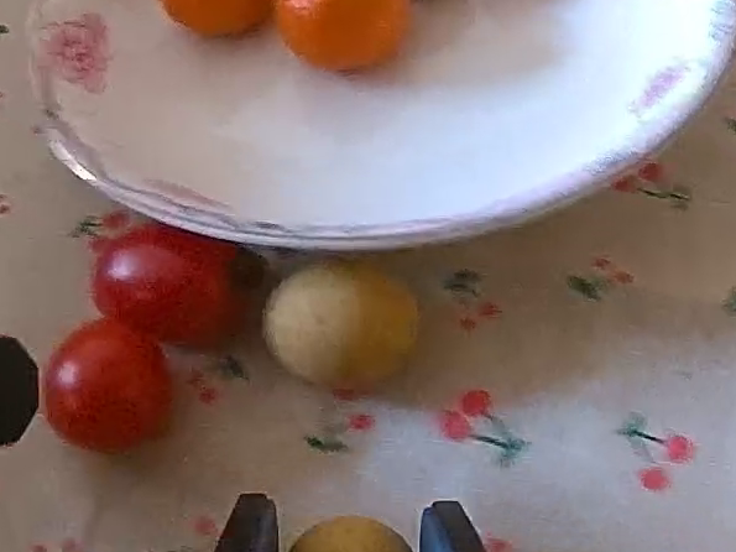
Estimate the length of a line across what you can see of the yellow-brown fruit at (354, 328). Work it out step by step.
True span ≈ 3.3 cm
Edges: (262, 328), (419, 328)
Span in pixels = 419 − 262 = 157 px
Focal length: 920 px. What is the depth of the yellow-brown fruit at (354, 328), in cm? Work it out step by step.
Depth = focal length × true span / span in pixels = 920 × 3.3 / 157 = 19.3 cm
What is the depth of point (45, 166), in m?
0.248
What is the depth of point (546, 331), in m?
0.200
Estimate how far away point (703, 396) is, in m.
0.186
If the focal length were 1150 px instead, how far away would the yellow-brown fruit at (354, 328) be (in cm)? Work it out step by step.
Depth = focal length × true span / span in pixels = 1150 × 3.3 / 157 = 24.2 cm
